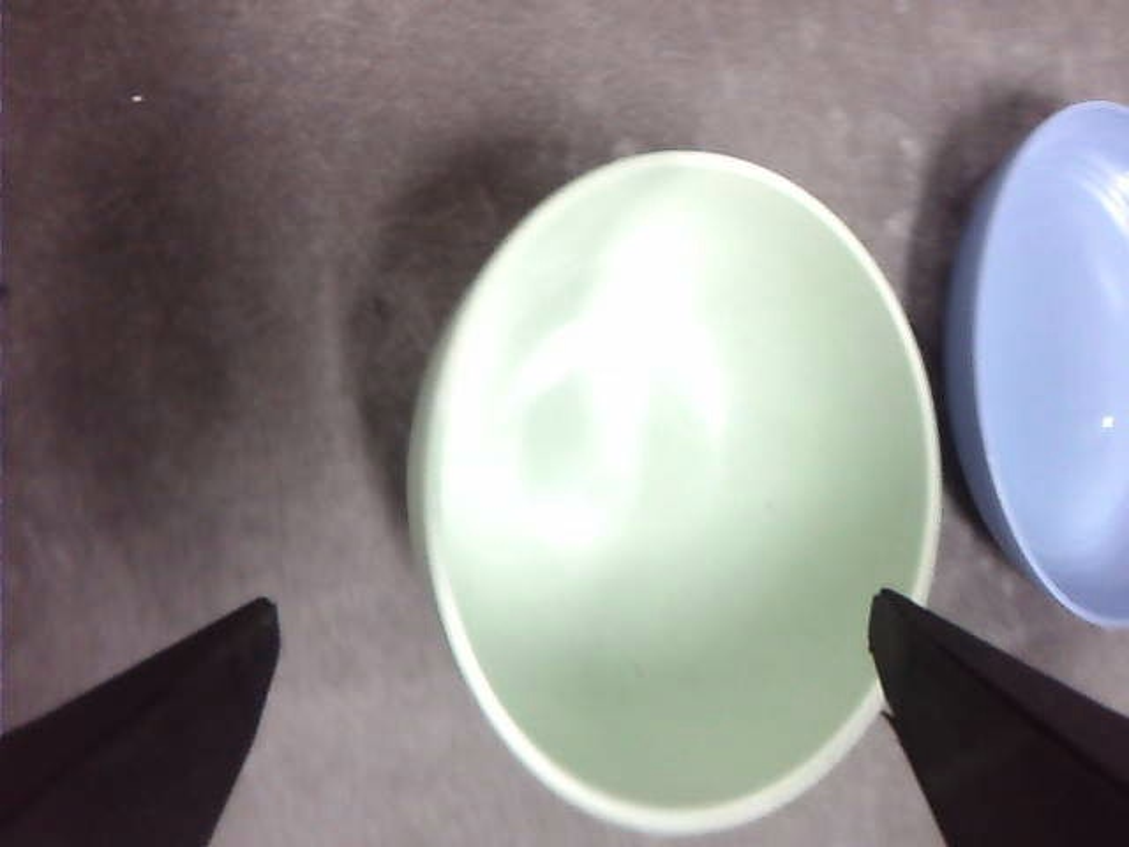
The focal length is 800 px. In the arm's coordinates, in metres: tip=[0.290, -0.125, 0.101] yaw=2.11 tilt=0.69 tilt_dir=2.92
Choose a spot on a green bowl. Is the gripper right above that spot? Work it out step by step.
Green bowl: at (672, 475)
Spot straight below the gripper: (415, 582)
Error right in the image ≈ 0.073 m
Error up in the image ≈ 0.027 m
Image right, in the arm's axes = (cos(yaw), sin(yaw)) = (cos(2.11), sin(2.11)) = (-0.513, 0.858)
Image up, in the arm's axes = (-sin(yaw), cos(yaw)) = (-0.858, -0.513)
Move = error right × image right + error up × image up = 0.073 × (-0.513, 0.858) + 0.027 × (-0.858, -0.513) = (-0.061, 0.049) m
Goal = tip + move = (0.290, -0.125) + (-0.061, 0.049) = (0.229, -0.076) m
Length of the move = √((-0.061)² + 0.049²) = 0.078 m
Lined up (within 0.02 m)? 0.078 ≥ 0.02, so no
